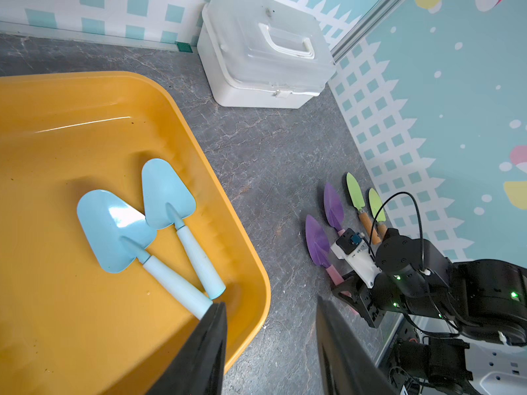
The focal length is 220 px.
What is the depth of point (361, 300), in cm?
37.7
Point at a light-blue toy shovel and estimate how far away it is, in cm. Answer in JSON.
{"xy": [169, 200], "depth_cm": 32.6}
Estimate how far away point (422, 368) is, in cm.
45.6
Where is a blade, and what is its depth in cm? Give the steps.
Location: (351, 183)
Edges: (348, 173), (361, 209)
Apparent span = sqrt((361 - 348)^2 + (209 - 173)^2) = 38 px
Physical span ≈ 10.2 cm
Distance = focal length * physical span / apparent span = 220 * 10.2 / 38 = 59.1 cm
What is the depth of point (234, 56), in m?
0.362
